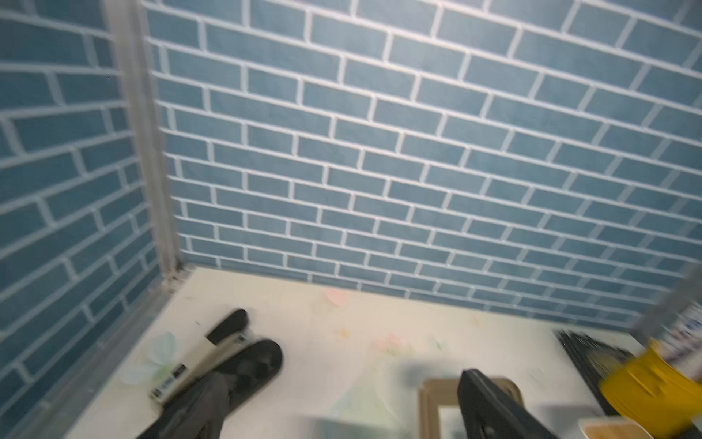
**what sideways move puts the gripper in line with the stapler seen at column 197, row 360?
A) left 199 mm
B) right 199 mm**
A) left 199 mm

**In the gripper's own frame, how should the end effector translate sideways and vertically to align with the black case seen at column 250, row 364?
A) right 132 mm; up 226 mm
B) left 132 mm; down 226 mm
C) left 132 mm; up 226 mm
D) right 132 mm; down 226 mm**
B) left 132 mm; down 226 mm

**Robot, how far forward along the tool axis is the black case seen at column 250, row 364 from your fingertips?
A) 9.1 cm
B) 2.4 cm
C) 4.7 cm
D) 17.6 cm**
D) 17.6 cm

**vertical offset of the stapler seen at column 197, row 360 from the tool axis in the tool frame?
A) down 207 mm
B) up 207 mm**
A) down 207 mm

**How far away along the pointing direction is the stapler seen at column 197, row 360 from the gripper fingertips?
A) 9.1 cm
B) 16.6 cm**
B) 16.6 cm

